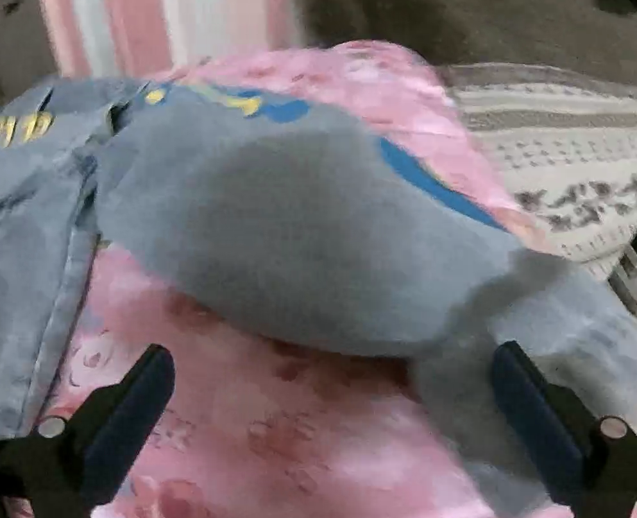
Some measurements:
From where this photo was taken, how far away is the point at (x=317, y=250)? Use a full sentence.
The picture puts the point at (x=317, y=250) at a depth of 176 millimetres.
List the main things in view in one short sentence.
A grey-blue garment, pink patterned fabric, a cream and grey patterned cloth, a pink and white striped cloth, and two dark gripper fingers are in view.
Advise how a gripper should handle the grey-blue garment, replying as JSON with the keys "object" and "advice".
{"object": "grey-blue garment", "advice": "Pinch a fold of the fabric gently and lift slowly so it does not snag or drag the cloth beneath it."}
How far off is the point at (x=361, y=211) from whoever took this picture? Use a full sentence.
Measured from the camera, the point at (x=361, y=211) is 182 millimetres away.
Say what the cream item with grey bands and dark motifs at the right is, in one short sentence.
It is a piece of patterned cloth.
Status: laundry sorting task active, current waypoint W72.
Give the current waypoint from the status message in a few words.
Waypoint W72
